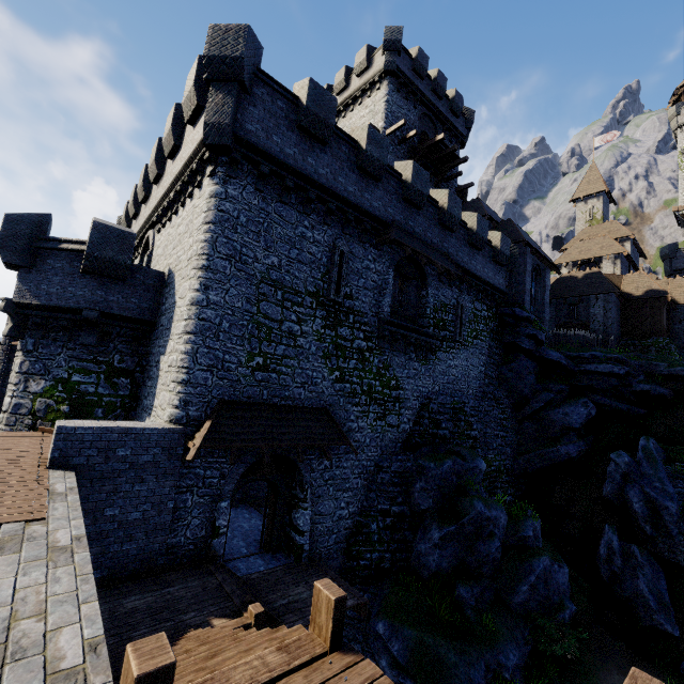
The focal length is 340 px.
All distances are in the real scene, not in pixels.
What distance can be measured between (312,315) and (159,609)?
9512 mm

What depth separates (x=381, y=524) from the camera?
1447 centimetres

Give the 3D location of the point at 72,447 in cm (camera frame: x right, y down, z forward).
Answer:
(-662, 258, 839)

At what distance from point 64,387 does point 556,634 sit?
20.2 meters

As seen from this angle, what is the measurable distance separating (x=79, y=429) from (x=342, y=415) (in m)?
8.68

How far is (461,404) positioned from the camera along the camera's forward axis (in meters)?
19.4

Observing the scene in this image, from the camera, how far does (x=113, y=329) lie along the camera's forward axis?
13.2m

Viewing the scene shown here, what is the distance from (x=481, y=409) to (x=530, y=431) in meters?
5.10

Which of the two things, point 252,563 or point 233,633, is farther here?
point 252,563

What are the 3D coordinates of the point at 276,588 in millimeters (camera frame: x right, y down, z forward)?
(-2049, 7681, 10664)

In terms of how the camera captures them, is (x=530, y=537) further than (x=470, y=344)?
No

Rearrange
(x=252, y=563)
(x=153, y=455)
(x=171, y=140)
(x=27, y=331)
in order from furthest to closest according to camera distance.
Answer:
(x=171, y=140) → (x=27, y=331) → (x=252, y=563) → (x=153, y=455)

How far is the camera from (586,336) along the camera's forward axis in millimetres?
28266

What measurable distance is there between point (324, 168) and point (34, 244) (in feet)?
36.7

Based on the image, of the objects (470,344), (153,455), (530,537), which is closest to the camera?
(153,455)

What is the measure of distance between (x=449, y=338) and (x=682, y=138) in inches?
2482

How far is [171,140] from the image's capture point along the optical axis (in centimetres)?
1436

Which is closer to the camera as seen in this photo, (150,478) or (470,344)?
(150,478)

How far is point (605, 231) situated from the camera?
40.3m

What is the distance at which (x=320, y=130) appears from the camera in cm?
1284

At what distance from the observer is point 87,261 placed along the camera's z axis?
12.0 meters

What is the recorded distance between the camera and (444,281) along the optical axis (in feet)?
62.8

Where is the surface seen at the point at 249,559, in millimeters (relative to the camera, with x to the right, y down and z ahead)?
(-3288, 7736, 12164)
